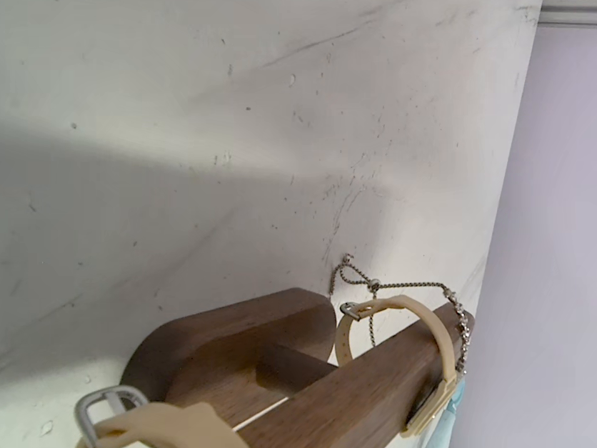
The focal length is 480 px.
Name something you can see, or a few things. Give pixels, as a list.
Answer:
- thin chain [411,285]

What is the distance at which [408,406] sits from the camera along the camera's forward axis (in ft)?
0.692

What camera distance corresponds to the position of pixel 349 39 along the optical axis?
0.275 meters

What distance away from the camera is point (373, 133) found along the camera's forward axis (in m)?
0.318

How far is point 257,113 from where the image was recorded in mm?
225

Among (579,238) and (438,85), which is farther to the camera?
(579,238)

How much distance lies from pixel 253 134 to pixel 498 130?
466 mm

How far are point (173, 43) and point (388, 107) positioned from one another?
7.01 inches

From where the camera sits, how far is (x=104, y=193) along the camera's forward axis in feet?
0.568

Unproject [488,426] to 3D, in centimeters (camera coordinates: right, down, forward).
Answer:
(31.3, 31.3, 73.1)

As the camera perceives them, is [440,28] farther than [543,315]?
No

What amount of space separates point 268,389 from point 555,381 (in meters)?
0.628

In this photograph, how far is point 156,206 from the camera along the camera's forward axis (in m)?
0.190

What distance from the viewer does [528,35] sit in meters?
0.634

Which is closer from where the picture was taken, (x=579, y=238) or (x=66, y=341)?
(x=66, y=341)

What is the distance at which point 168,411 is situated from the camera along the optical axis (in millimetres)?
116

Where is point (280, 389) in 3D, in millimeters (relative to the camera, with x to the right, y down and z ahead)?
(-7, 70, 216)

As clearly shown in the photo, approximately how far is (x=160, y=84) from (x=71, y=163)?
41 mm
